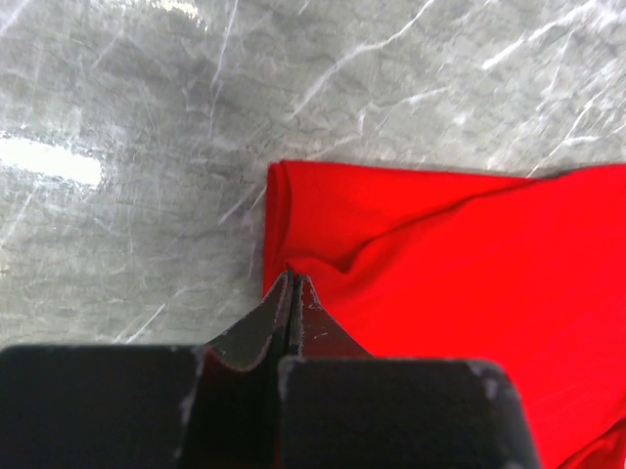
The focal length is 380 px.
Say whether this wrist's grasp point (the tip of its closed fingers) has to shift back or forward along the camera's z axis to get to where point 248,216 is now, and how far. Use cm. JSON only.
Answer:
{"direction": "forward", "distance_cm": 3.0}

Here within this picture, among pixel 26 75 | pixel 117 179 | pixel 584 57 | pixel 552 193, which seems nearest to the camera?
pixel 26 75

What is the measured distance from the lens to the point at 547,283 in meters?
0.278

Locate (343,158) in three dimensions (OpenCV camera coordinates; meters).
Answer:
(0.015, -0.037, 0.183)

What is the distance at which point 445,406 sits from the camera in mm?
30

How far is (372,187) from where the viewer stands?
0.630 feet

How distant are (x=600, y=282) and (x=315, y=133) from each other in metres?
0.275

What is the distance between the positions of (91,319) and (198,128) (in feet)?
0.330

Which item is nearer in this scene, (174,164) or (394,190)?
(174,164)

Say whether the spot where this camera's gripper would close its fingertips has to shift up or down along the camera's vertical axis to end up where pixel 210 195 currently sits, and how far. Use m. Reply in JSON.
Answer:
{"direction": "up", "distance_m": 0.036}

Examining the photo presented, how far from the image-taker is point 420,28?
0.169 metres

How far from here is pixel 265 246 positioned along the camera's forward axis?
0.187m

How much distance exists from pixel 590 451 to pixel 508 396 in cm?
56.7

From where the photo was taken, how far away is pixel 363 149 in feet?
0.606

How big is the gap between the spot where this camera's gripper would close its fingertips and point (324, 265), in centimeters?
5.2

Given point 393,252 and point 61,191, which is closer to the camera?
point 61,191

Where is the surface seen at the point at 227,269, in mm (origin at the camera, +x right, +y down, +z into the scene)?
(-41, 16, 187)

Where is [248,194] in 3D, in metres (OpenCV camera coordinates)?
(-0.028, -0.019, 0.174)

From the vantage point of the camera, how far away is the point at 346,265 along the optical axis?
0.208 metres

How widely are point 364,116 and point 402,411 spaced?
16.4cm

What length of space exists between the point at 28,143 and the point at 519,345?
1.104 feet

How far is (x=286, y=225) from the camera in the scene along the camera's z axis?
18.4 centimetres

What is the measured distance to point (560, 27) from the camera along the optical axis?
194mm

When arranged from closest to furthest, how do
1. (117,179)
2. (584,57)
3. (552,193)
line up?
1. (117,179)
2. (584,57)
3. (552,193)

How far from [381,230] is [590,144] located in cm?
15.1

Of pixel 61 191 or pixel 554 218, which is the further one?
pixel 554 218

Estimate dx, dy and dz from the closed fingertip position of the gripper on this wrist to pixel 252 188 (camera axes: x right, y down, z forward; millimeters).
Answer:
(-21, -40, 24)
